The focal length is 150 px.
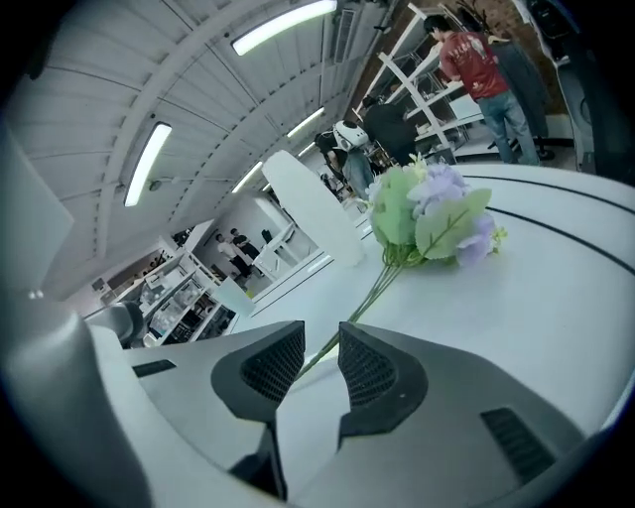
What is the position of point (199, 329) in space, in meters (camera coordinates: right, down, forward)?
(-2.053, 1.404, 2.004)

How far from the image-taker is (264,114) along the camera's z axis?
2260 mm

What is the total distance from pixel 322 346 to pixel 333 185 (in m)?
5.408

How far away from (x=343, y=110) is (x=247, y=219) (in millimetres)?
5166

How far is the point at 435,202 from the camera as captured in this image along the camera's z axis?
0.316 ft

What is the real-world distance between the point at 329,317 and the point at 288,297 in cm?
16.7

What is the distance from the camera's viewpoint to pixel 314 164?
541.2 centimetres

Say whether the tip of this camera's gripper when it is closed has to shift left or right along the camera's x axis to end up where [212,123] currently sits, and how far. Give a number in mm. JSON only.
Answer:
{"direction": "left", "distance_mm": 1671}

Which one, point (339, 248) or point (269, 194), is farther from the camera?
point (269, 194)

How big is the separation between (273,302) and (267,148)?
4785 mm

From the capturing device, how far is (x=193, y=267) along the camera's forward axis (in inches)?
109.68

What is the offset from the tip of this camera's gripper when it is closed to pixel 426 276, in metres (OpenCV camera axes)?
(0.120, -0.024, 0.032)

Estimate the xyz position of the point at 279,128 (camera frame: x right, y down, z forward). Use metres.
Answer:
(-1.059, -3.190, 3.308)

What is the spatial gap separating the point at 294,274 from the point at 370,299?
11.41 inches

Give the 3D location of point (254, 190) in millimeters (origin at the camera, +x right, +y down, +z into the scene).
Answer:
(-2255, -2007, 4827)

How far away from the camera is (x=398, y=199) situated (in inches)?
4.64

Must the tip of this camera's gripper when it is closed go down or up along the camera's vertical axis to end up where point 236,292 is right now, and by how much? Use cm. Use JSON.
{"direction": "down", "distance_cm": 7.1}

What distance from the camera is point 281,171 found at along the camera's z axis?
0.622 feet

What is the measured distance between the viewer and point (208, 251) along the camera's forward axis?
4.781 meters

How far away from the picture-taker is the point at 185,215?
313.4 centimetres

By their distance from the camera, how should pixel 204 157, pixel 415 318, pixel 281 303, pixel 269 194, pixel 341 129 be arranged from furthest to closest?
1. pixel 269 194
2. pixel 204 157
3. pixel 341 129
4. pixel 281 303
5. pixel 415 318

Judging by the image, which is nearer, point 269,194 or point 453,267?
point 453,267

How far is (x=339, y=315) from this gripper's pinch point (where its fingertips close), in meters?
0.095

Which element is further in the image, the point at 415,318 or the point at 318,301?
the point at 318,301

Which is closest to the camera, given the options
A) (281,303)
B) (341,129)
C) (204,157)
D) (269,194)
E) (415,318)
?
(415,318)

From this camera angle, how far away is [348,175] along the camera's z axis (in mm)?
1816

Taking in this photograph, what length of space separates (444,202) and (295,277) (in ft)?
1.209
